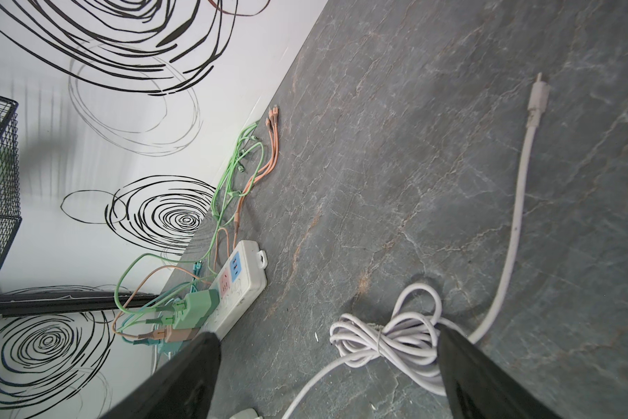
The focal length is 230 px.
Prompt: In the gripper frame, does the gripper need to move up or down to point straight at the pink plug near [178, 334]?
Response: down

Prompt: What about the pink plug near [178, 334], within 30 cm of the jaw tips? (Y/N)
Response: N

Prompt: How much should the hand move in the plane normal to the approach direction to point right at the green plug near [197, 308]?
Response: 20.3 cm left; 20.1 cm down

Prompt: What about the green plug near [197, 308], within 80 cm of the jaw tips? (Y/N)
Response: Y

